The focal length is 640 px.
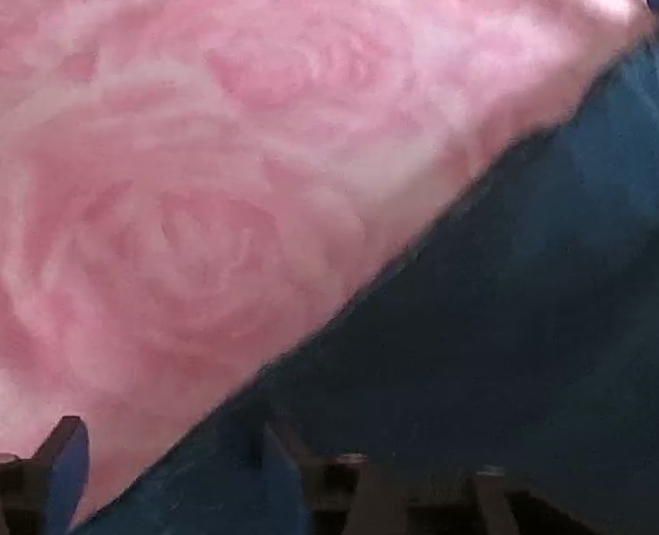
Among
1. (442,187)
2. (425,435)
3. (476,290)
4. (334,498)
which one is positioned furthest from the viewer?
(442,187)

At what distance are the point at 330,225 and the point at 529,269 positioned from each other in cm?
6.4

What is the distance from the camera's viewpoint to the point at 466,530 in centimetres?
8.9

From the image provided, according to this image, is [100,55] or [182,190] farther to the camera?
[100,55]

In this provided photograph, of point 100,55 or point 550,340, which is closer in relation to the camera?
point 550,340

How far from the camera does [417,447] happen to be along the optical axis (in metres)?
0.161

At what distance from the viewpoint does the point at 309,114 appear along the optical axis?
22.3cm

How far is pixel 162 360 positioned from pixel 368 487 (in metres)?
0.094

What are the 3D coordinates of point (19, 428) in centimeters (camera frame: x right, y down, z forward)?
(-8.1, 4.4, 15.2)

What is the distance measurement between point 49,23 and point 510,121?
19.1 cm

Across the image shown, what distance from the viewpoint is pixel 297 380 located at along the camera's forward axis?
0.548 ft

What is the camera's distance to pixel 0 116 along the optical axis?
0.677 ft

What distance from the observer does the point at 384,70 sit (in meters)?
0.240

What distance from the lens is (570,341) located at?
18.2 cm

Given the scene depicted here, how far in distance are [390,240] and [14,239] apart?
11.8 centimetres

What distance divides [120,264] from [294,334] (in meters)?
0.056

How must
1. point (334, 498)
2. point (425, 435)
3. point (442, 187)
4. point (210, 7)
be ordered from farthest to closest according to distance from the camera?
1. point (210, 7)
2. point (442, 187)
3. point (425, 435)
4. point (334, 498)

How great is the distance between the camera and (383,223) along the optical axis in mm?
203

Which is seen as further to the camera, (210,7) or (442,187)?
(210,7)

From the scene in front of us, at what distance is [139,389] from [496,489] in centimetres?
10.6

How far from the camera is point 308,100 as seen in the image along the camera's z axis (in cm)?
22.7

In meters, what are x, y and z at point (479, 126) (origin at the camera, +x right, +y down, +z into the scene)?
(0.058, -0.052, 0.232)

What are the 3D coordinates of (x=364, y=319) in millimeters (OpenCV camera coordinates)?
(10, 14, 178)
